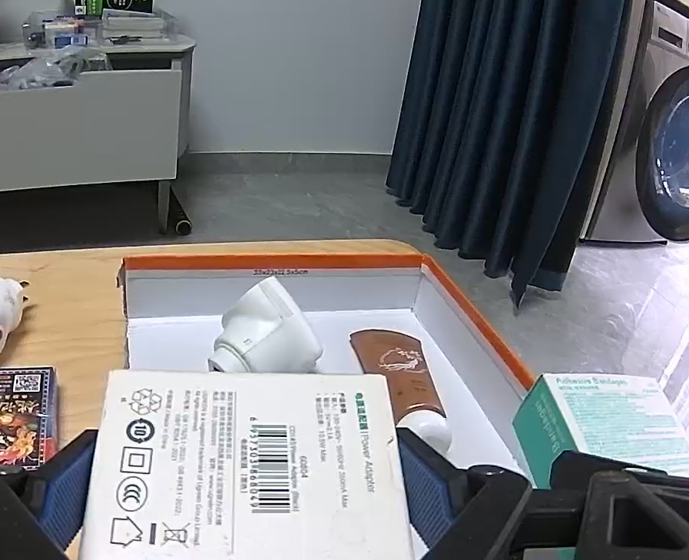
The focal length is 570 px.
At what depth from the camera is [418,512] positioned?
124mm

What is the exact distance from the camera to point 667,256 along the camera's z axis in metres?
1.888

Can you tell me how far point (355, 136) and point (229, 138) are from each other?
404 mm

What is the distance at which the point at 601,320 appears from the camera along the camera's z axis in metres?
1.358

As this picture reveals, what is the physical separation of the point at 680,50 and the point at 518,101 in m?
0.761

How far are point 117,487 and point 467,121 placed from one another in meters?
1.364

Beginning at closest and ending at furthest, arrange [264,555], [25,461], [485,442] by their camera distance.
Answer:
[264,555] → [25,461] → [485,442]

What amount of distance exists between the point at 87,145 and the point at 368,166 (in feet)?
3.327

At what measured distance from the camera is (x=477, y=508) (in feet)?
0.290

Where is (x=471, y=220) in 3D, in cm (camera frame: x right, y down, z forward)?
(32.3, -15.1, 142.5)

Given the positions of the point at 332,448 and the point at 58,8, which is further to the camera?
the point at 58,8

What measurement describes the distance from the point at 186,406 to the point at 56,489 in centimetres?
4.2

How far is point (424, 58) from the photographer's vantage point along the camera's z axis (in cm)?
151.9

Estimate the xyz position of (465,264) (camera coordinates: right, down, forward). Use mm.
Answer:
(312, -41, 1449)

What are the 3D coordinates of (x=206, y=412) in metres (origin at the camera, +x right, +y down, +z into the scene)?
(-0.033, 0.033, 0.135)

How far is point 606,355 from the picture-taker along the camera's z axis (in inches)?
48.06

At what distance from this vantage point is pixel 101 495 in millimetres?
113

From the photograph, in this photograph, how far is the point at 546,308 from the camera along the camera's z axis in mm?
1338

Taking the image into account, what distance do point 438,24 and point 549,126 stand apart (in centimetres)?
45.4

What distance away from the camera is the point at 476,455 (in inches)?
13.04

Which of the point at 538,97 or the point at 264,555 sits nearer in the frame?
the point at 264,555

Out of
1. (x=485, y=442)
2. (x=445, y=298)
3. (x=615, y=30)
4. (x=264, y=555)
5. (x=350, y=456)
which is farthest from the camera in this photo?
(x=615, y=30)

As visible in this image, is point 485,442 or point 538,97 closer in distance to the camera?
point 485,442
